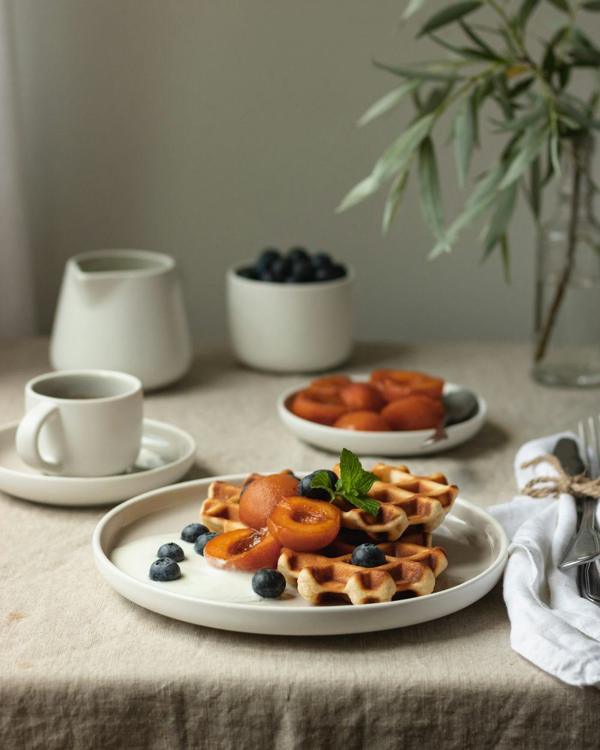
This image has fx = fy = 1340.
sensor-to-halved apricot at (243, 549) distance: 75 cm
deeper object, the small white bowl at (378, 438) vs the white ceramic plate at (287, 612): the small white bowl
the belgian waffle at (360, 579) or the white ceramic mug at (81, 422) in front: the belgian waffle
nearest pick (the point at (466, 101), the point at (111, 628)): the point at (111, 628)
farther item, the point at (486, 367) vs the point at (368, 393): the point at (486, 367)
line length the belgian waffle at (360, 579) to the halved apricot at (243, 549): 8 cm
